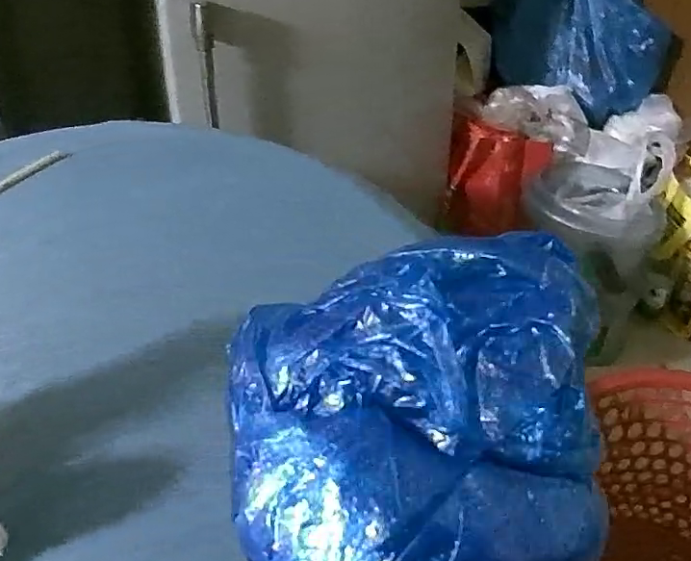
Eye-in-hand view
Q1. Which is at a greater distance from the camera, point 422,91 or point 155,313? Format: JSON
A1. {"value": "point 422,91"}

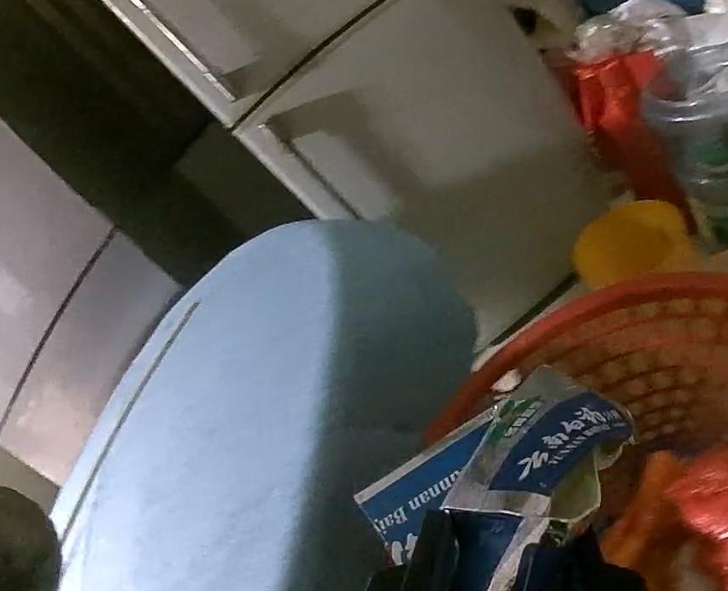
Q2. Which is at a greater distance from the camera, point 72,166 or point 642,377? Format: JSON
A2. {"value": "point 72,166"}

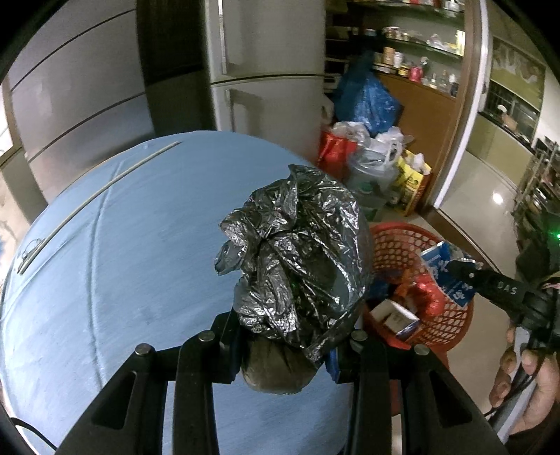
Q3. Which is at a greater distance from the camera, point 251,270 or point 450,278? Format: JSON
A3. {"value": "point 450,278"}

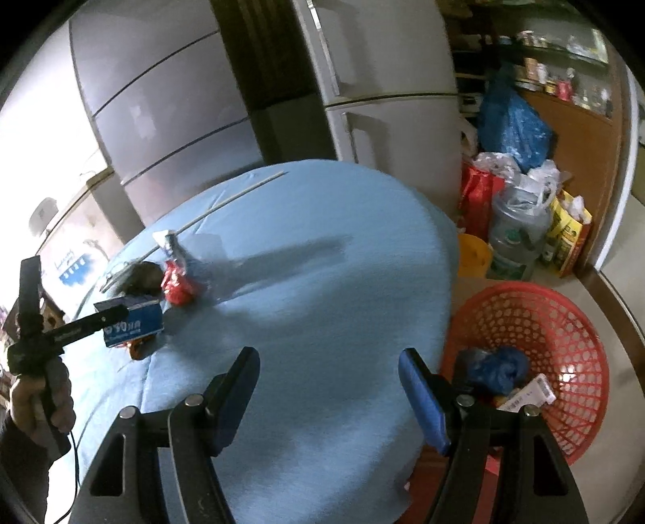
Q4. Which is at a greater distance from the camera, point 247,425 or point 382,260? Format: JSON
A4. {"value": "point 382,260"}

